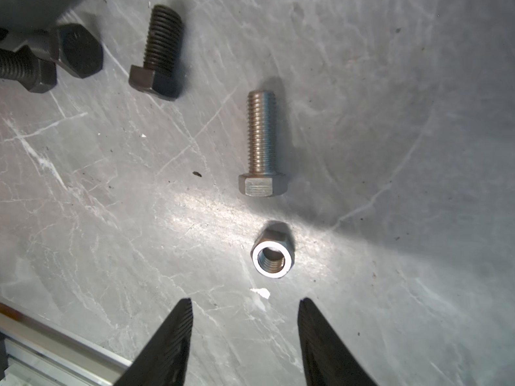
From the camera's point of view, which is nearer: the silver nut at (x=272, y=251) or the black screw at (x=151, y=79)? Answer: Looks like the black screw.
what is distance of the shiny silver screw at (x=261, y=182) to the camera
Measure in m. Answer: Its depth is about 0.108 metres.
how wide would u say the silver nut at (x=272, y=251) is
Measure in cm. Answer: The silver nut at (x=272, y=251): about 2.5 centimetres.
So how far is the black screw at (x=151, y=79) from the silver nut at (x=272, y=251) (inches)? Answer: Estimated: 4.4 inches.
